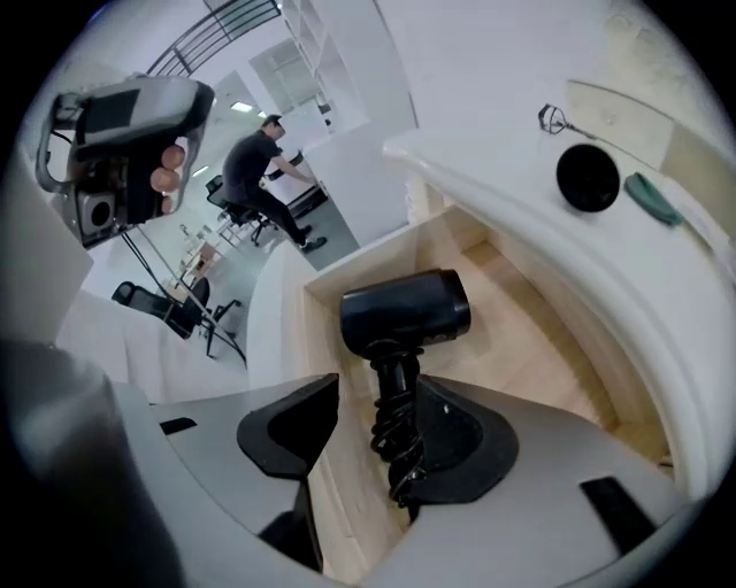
Which is further off, point x=304, y=199 or point x=404, y=304?
point x=304, y=199
Work out which of point x=392, y=438 and point x=361, y=157 is closer to the camera.
point x=392, y=438
Out of point x=307, y=239 and point x=270, y=312, which is closer in?
point x=270, y=312
